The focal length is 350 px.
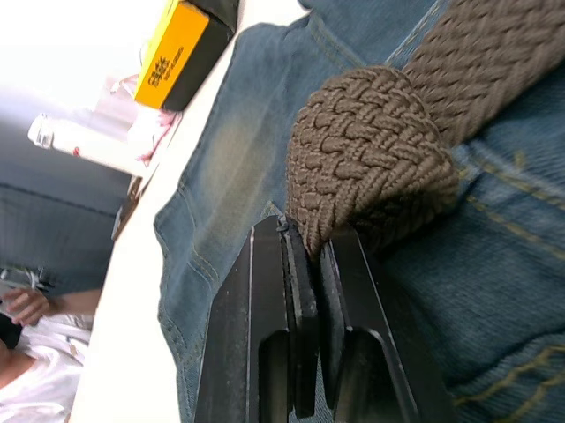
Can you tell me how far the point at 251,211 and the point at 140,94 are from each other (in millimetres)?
403

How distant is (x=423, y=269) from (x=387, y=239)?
0.013 meters

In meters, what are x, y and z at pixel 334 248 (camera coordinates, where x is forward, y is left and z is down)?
(0.069, -0.010, 0.008)

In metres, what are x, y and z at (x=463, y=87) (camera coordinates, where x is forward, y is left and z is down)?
(0.091, -0.049, -0.032)

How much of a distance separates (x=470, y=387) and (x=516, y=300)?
22 millimetres

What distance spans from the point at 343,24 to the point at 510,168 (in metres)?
0.135

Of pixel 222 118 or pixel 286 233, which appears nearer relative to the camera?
pixel 286 233

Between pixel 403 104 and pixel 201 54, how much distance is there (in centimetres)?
44.5

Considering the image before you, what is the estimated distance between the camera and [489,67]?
0.288 feet

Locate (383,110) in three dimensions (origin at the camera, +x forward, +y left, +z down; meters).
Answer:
(0.087, -0.026, -0.025)

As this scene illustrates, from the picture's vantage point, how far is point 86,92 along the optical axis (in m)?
0.712

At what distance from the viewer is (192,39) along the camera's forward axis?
0.446m

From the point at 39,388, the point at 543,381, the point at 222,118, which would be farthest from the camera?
the point at 39,388

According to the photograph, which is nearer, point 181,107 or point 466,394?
point 466,394

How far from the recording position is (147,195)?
0.619 metres

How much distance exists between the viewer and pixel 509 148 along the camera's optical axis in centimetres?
8.5

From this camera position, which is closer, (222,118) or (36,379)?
(222,118)

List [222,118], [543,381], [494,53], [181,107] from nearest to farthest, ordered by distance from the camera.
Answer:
[543,381] < [494,53] < [222,118] < [181,107]

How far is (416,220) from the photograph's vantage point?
0.290 ft

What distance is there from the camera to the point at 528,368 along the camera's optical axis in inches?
2.68

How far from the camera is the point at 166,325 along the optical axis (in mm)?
293

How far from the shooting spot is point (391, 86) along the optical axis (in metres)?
0.093

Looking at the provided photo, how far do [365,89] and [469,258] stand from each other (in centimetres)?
5.1
